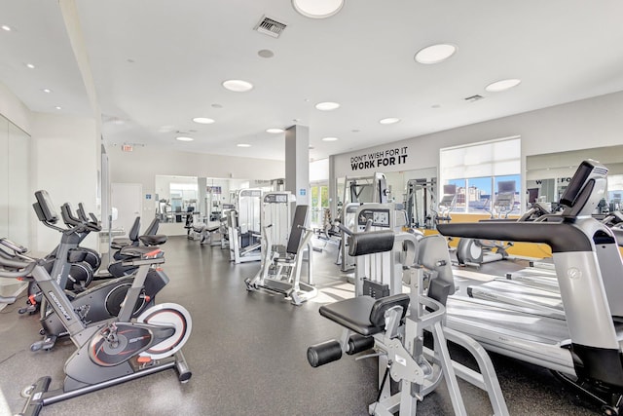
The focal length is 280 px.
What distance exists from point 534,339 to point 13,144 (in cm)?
658

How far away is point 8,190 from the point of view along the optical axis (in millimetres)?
4008

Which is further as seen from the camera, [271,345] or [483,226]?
[271,345]

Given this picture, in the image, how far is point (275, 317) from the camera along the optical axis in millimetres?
3277

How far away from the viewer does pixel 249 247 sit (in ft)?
21.2

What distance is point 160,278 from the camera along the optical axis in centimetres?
242

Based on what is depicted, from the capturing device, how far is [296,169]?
6.82m

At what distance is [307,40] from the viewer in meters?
3.39

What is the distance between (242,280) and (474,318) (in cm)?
360

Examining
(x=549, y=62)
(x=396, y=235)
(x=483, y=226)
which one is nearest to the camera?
(x=483, y=226)

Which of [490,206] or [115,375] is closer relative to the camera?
[115,375]

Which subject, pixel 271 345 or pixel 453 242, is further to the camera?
pixel 453 242

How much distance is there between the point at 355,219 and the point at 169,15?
9.43ft

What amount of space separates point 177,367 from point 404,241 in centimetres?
194

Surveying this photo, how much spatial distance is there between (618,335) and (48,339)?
430cm

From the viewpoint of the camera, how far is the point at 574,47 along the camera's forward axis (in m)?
3.58

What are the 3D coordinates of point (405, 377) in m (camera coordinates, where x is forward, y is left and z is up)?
(1.41, -0.47, -0.85)

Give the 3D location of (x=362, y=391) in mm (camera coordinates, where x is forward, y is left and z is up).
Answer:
(1939, -352, -1259)

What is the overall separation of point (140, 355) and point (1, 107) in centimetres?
391

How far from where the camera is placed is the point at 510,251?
6566 mm

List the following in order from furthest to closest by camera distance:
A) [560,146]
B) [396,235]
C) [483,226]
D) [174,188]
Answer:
[174,188]
[560,146]
[396,235]
[483,226]

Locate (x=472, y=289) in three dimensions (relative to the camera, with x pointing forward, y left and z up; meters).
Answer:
(3.35, -1.91, -0.97)

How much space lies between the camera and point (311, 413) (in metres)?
1.74
